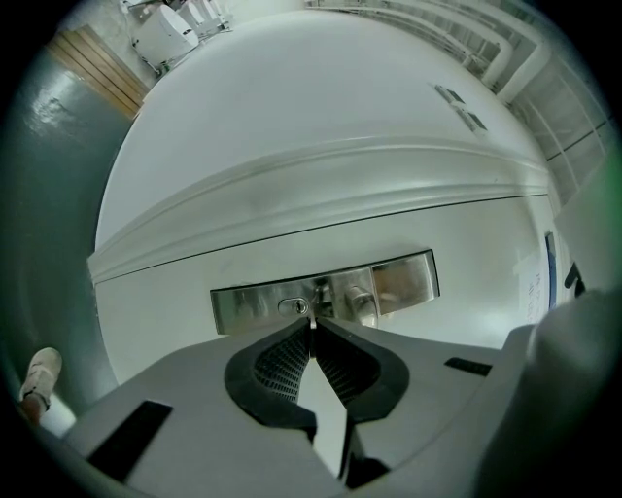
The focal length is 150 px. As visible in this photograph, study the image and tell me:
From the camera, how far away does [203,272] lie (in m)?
0.191

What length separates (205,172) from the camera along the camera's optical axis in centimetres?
18.9

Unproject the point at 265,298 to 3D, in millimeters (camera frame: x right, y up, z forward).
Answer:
(-56, -64, 175)

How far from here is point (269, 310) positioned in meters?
0.173

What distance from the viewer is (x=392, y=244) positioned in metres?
0.175

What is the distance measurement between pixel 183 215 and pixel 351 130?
0.949 feet

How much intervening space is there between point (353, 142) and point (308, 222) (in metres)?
0.128

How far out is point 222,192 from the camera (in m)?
0.184

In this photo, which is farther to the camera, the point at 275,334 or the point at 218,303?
the point at 218,303

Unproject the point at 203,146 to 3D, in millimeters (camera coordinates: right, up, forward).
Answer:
(-200, 189, 207)

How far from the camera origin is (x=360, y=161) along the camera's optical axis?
0.567 ft

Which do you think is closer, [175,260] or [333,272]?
[333,272]

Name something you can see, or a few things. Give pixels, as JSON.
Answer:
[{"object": "key", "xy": [312, 320]}]

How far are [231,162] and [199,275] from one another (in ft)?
0.581

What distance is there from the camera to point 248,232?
0.189 meters

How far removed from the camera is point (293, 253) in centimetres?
18.3

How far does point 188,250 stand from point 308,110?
11.93 inches

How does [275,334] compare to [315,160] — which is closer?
[275,334]
